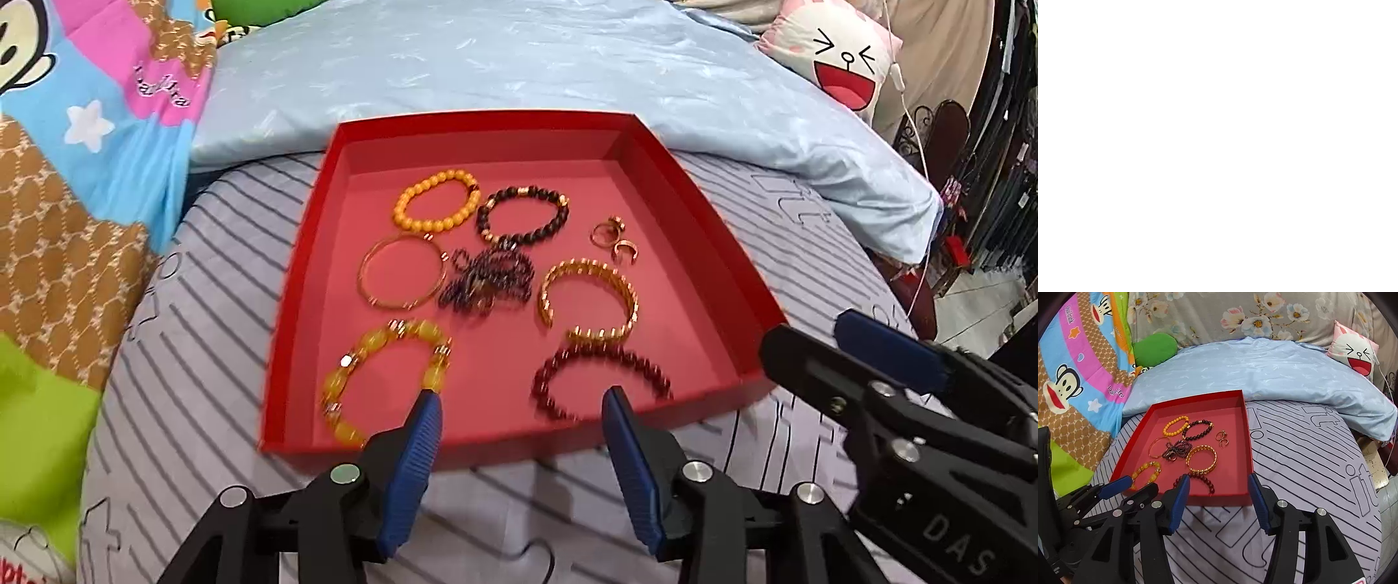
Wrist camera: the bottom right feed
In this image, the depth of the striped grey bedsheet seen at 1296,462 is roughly 8.1 inches.
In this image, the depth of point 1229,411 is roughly 12.8 inches.
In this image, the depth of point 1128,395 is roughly 18.2 inches.
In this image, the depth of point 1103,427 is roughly 14.3 inches.
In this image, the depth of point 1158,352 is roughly 29.4 inches.
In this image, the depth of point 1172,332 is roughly 30.4 inches.
